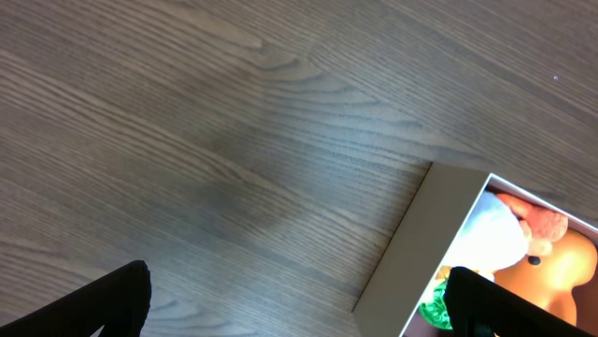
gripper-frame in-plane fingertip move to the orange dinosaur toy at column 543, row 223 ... 20.7cm to the right, then 8.1cm down
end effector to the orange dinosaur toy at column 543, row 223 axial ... 13.9cm
